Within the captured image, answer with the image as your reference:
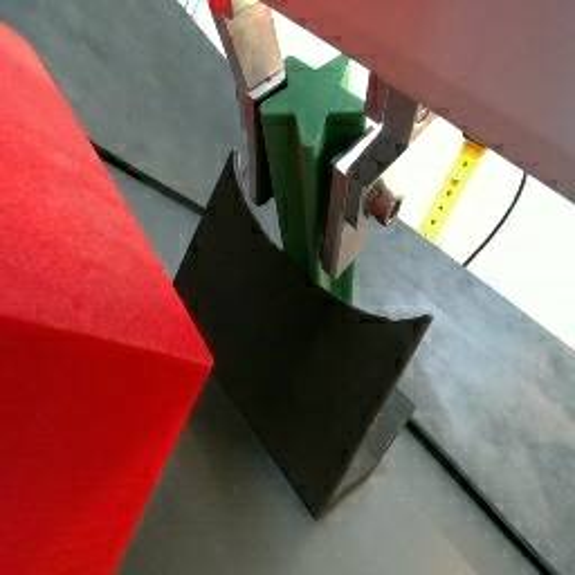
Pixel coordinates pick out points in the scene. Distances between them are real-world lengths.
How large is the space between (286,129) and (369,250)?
1.163 feet

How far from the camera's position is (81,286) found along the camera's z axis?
47 mm

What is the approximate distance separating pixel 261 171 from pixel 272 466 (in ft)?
0.306

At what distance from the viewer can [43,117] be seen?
97 mm

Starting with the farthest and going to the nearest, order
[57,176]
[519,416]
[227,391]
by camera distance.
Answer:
1. [519,416]
2. [227,391]
3. [57,176]

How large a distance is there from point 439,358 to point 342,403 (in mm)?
275

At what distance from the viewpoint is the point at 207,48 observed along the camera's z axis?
0.504 metres

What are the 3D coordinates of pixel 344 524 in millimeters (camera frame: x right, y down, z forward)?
(27, 75, 149)

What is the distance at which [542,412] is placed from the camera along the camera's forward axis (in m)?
0.344

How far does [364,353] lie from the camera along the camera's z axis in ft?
0.456

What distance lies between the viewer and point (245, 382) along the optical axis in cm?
16.6

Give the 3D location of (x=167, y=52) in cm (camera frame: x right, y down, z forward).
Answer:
(-14.1, -22.1, 43.4)

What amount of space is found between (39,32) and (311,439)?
0.348 metres

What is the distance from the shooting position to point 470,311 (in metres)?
0.412

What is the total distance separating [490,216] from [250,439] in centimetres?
81.2

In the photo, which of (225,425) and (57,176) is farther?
(225,425)

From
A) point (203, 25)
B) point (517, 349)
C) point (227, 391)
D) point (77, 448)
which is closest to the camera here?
point (77, 448)

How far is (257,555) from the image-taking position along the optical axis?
107 mm

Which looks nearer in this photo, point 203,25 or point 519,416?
point 519,416

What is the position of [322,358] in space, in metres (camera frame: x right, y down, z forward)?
(0.017, 0.021, 0.148)

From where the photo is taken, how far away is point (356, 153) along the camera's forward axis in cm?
11.2

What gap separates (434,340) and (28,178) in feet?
1.294

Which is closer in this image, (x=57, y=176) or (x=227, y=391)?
(x=57, y=176)
